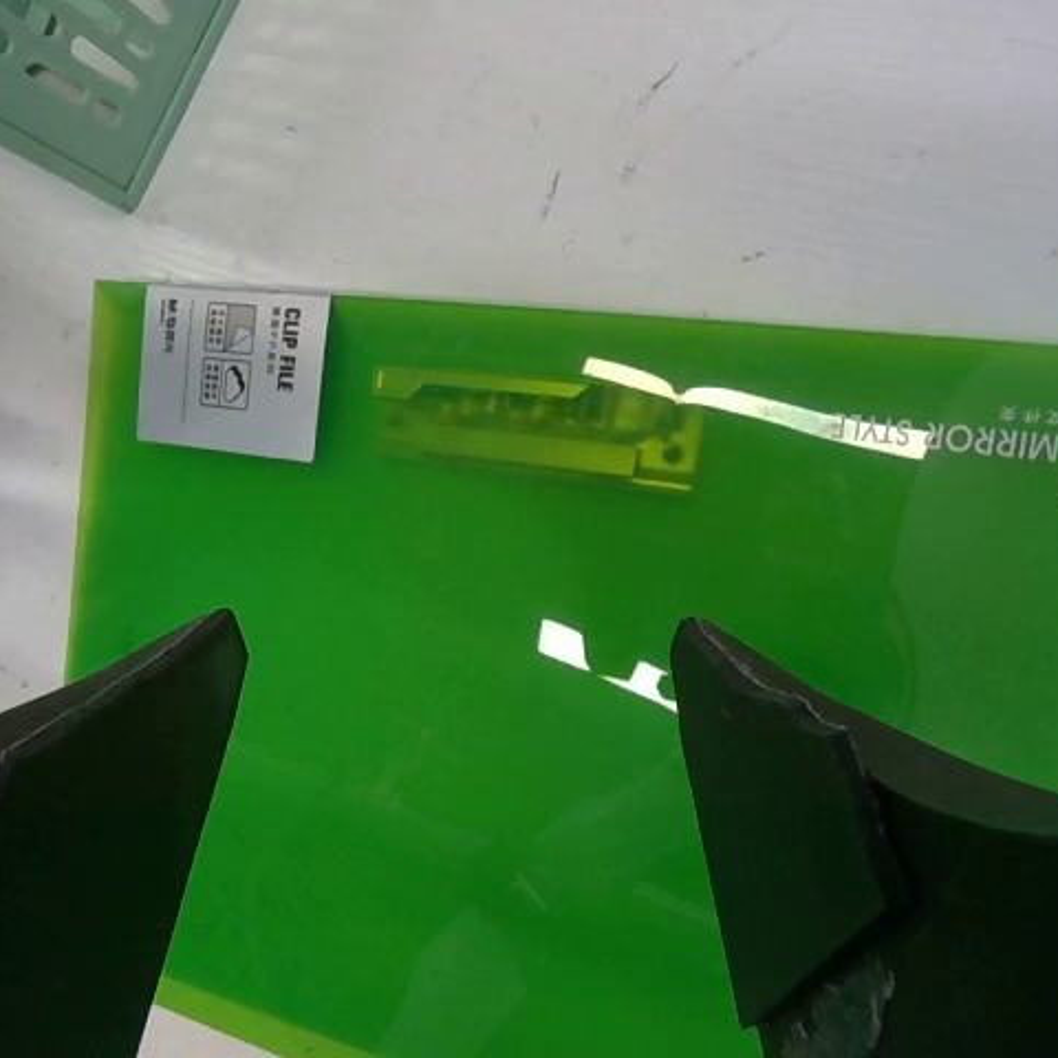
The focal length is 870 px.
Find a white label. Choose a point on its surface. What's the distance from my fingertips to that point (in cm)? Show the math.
Where the fingertips would meet: at (455, 638), depth ~ 14.9 cm
White label: at (234, 358), depth ~ 28.0 cm
Ahead = object depth - fingertip depth = 28.0 - 14.9 = 13.1 cm
Right of the fingertips ~ -7.7 cm
Down from the fingertips ~ -7.6 cm
Total distance = sqrt(ahead**2 + right**2 + down**2) = sqrt(13.1**2 + (-7.7)**2 + (-7.6)**2) = 17.0 cm
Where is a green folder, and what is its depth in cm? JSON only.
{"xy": [450, 869], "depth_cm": 26.6}
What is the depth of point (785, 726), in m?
0.096
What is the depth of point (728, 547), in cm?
24.1
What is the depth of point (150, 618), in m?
0.304
